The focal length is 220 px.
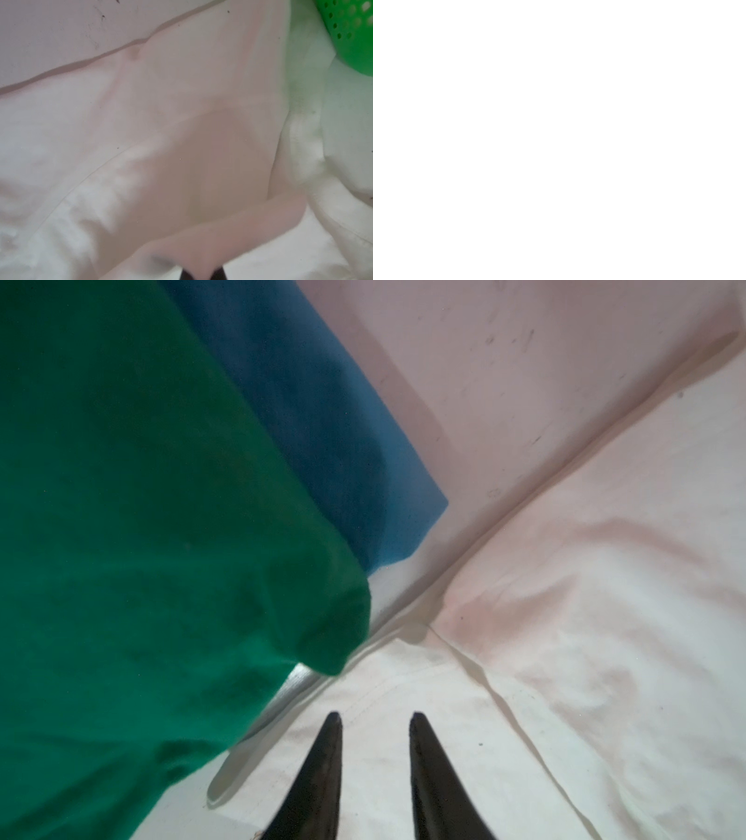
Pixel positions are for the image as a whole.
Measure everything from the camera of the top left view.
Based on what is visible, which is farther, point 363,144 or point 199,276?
point 363,144

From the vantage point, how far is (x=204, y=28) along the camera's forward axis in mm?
173

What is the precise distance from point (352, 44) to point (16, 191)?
26.8 cm

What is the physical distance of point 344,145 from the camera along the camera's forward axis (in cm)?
16.7

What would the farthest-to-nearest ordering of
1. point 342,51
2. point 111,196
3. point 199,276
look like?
point 111,196 > point 342,51 > point 199,276

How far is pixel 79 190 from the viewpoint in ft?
0.61

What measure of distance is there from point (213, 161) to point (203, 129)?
0.03m

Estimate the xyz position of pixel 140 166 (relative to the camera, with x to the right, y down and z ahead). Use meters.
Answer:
(-0.036, 0.020, 0.181)

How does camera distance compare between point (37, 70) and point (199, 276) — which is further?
point (37, 70)

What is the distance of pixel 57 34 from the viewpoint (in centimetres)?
18.4

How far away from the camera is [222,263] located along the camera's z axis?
0.281ft

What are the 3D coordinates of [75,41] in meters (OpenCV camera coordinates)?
(-0.088, -0.074, 0.183)

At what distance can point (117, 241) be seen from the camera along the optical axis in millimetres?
184

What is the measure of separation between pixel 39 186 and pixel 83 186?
0.04 m

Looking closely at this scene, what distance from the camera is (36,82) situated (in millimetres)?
186

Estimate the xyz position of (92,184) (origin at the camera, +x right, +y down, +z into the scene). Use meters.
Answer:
(-0.075, 0.033, 0.184)

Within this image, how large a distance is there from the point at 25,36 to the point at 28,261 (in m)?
0.17

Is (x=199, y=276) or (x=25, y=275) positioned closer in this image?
(x=199, y=276)

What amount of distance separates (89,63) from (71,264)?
0.499 ft

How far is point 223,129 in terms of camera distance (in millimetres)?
175

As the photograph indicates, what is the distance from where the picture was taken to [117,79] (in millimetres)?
177

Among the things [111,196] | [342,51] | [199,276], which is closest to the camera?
[199,276]

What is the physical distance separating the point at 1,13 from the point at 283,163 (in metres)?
0.25
